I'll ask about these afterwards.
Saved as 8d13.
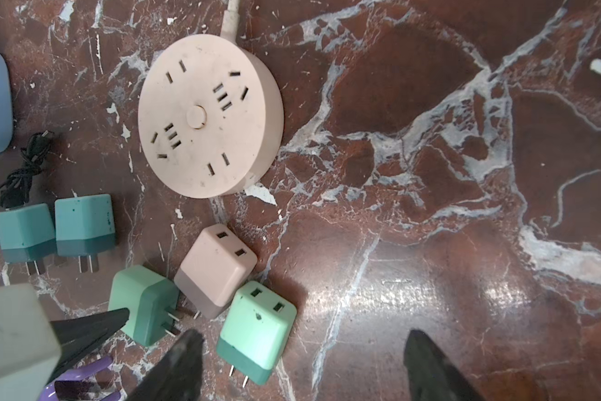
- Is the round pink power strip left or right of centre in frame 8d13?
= left
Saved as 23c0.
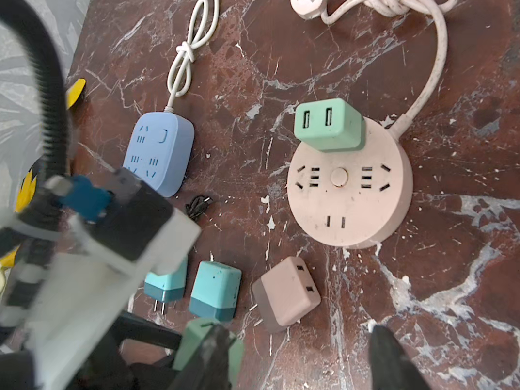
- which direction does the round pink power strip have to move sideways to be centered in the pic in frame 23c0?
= left
